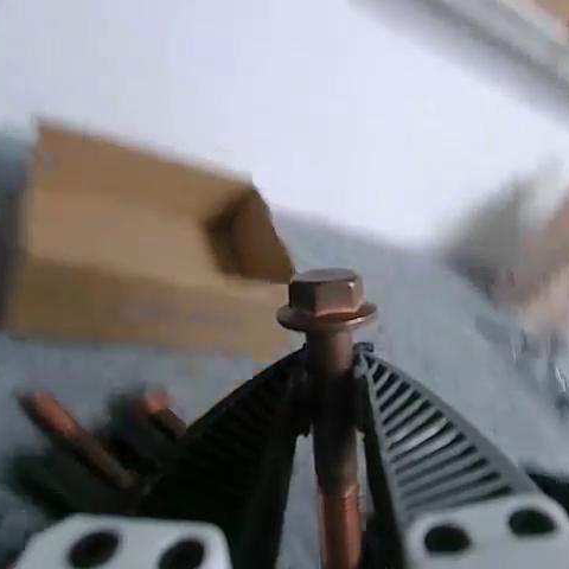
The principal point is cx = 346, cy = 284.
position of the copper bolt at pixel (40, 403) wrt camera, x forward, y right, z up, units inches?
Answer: (9.1, -5.2, -2.0)
